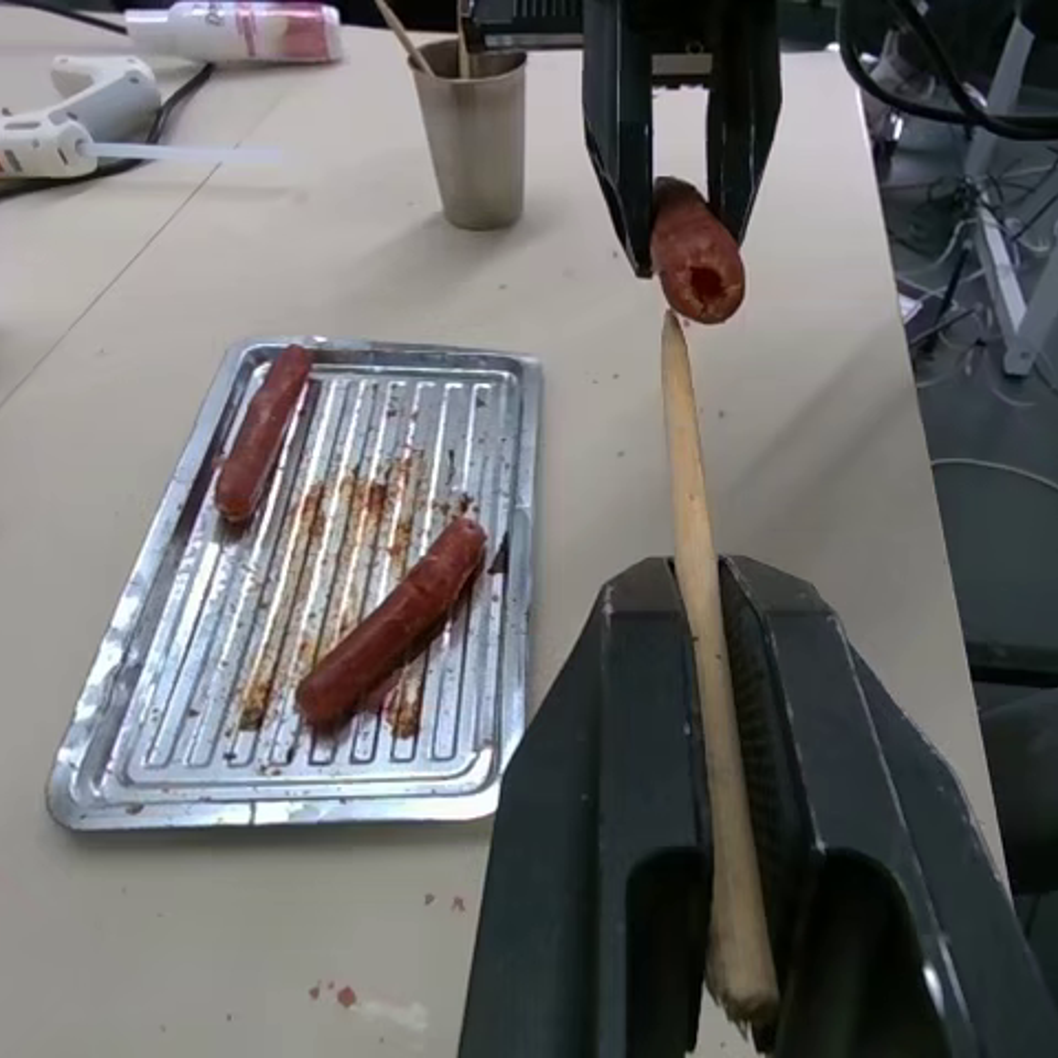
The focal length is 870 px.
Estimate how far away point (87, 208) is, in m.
0.50
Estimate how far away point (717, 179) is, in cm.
18.8
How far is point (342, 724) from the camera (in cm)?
26.8
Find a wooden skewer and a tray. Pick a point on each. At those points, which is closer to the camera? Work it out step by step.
Wooden skewer: at (688, 519), depth ≈ 10.4 cm
Tray: at (490, 397), depth ≈ 37.8 cm
Compare the depths: 10.4 < 37.8
Closer to the camera: wooden skewer
